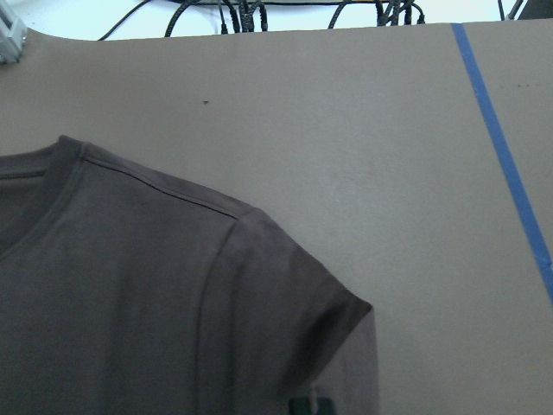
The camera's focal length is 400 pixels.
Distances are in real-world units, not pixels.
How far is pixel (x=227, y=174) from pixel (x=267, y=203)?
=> around 3.7 centimeters
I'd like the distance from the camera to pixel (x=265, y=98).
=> around 31.7 centimeters
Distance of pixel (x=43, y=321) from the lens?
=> around 23.5 centimeters
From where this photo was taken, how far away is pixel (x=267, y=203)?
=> around 27.1 centimeters
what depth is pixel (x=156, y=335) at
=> around 23.0 centimeters
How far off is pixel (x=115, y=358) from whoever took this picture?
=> around 22.4 centimeters
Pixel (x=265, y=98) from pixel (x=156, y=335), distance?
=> around 19.2 centimeters
